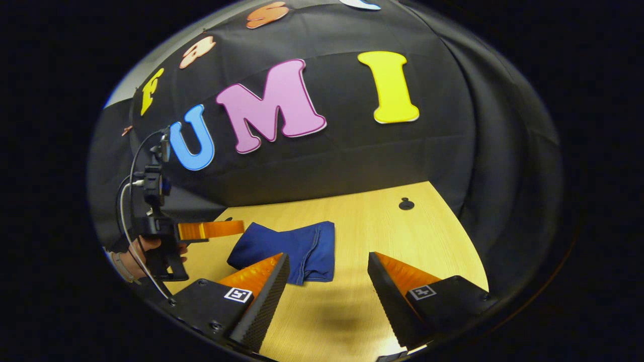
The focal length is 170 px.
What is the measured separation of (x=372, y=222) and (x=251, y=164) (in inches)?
19.49

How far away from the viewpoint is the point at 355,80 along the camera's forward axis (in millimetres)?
370

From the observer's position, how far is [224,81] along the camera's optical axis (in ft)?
1.29

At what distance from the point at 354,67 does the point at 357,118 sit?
0.19 metres

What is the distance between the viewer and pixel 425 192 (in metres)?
0.48

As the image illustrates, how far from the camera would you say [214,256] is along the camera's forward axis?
0.46 meters

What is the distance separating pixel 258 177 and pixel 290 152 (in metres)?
0.20

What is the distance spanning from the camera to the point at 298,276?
1.004 feet

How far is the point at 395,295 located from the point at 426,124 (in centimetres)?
54.0

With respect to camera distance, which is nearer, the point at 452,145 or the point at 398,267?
the point at 398,267

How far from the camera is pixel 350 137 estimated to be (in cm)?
47.8

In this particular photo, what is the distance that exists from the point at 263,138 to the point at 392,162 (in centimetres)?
45.4

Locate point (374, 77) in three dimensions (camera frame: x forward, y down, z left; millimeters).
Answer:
(354, -358, -150)

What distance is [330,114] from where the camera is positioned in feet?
1.45

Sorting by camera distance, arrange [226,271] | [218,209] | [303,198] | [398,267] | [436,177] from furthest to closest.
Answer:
[218,209] → [303,198] → [436,177] → [226,271] → [398,267]

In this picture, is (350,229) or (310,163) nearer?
(350,229)

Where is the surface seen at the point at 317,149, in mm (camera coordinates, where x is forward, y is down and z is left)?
(517, -133, 21)

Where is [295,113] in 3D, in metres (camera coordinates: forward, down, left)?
(0.450, -0.251, 0.087)

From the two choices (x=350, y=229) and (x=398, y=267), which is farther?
(x=350, y=229)

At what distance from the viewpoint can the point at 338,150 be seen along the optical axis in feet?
1.68

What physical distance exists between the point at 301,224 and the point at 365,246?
0.25 m

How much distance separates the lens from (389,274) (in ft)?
0.31

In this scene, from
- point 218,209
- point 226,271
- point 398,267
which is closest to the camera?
point 398,267
